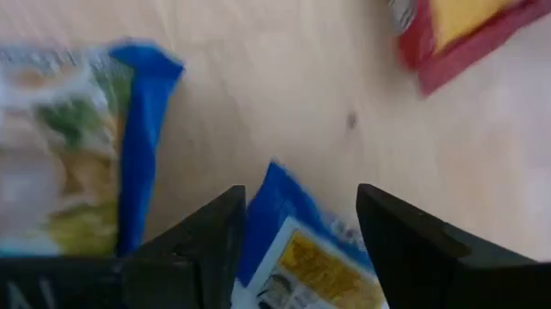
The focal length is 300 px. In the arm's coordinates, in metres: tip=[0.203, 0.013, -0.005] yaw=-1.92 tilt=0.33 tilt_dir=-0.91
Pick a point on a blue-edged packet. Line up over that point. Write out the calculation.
Blue-edged packet: at (300, 253)
Where the gripper would land: (300, 195)
Offset right in the picture: about -0.004 m
Offset up in the picture: about -0.014 m
Picture right, in the arm's axes = (cos(yaw), sin(yaw)) = (cos(-1.92), sin(-1.92)) = (-0.342, -0.940)
Picture up, in the arm's axes = (-sin(yaw), cos(yaw)) = (0.940, -0.342)
Move = offset right * picture right + offset up * picture up = -0.004 * (-0.342, -0.940) + (-0.014) * (0.940, -0.342) = (-0.012, 0.009) m
New position = tip + move = (0.203, 0.013) + (-0.012, 0.009) = (0.191, 0.022) m
Length of the move = sqrt((-0.012)^2 + 0.009^2) = 0.015 m
Lined up before the move (within 0.02 m)? 0.015 < 0.02, so yes
